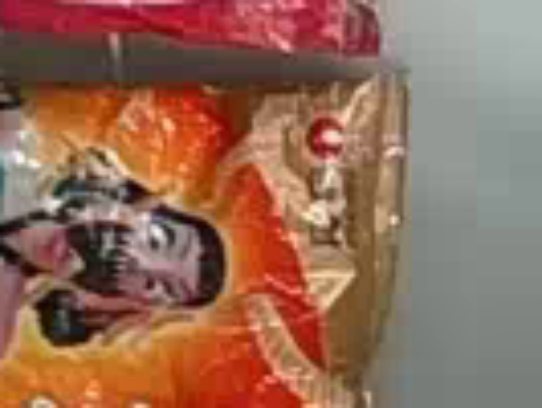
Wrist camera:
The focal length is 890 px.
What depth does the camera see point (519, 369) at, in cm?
29.4
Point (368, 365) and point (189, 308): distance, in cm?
6.2
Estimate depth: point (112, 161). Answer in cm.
27.8
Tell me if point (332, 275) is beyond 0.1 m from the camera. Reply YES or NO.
YES
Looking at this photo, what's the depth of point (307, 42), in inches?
11.1
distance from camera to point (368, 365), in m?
0.283
